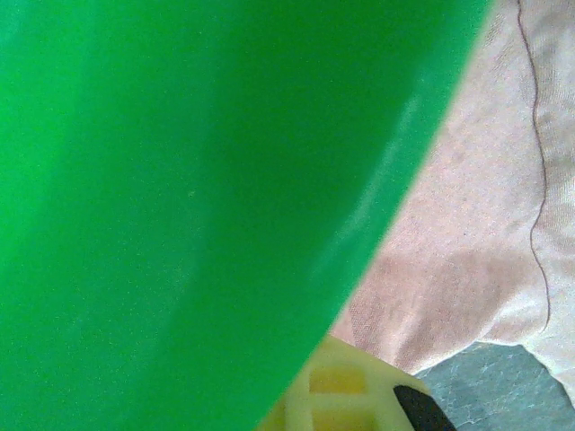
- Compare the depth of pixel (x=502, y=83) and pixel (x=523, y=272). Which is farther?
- pixel (x=523, y=272)
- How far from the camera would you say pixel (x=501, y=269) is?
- ~191 mm
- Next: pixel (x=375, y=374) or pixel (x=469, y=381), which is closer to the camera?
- pixel (x=375, y=374)
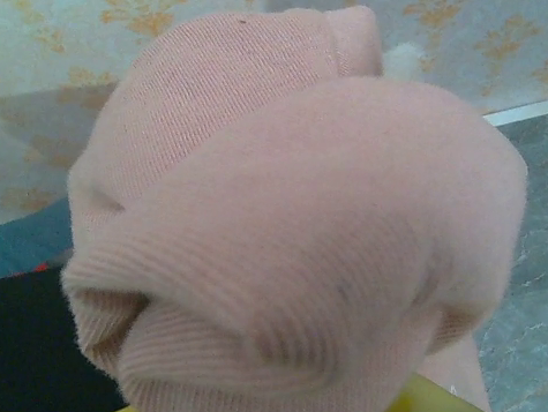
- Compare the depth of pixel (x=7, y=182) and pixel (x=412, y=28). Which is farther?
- pixel (x=7, y=182)
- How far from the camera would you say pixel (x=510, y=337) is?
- ~388 mm
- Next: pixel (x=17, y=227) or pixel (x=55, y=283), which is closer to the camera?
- pixel (x=55, y=283)
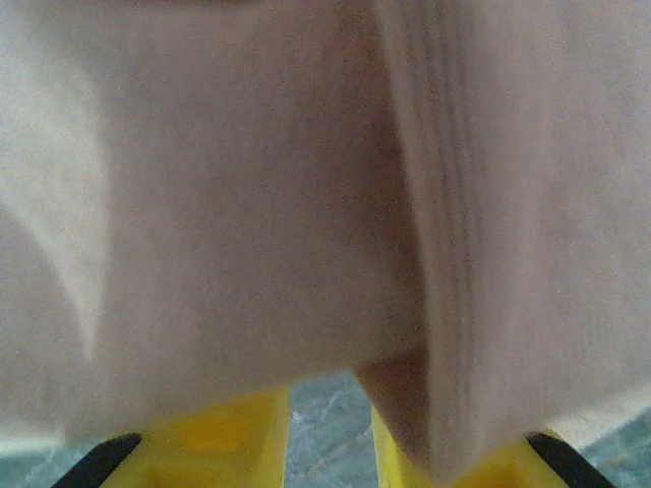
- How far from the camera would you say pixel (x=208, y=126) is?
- ~92 mm
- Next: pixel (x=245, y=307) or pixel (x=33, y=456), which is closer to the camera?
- pixel (x=245, y=307)
